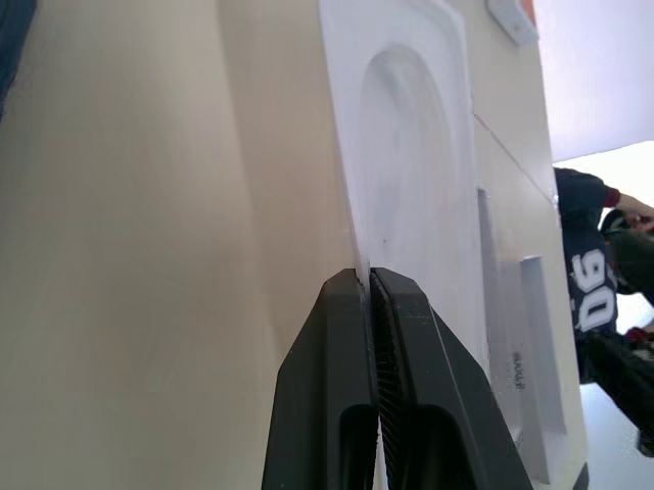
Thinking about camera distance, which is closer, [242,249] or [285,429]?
[285,429]

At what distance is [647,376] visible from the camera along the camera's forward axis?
0.20m

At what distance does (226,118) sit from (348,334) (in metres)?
0.09

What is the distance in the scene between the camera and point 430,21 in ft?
0.48

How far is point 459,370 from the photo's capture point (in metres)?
0.06

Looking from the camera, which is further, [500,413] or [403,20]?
[403,20]

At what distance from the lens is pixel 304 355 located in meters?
0.07

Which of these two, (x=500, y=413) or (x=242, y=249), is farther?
(x=242, y=249)

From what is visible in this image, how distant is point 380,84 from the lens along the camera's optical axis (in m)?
0.13

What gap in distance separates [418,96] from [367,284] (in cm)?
9.0

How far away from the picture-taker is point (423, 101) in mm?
149

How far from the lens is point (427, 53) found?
14.5 cm

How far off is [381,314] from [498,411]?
0.03 meters

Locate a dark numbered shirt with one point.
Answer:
[593, 296]

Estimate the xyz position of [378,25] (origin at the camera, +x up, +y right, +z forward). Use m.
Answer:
(0.068, 0.016, 0.123)

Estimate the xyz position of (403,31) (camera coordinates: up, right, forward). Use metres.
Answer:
(0.073, 0.026, 0.134)

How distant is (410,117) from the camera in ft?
0.47
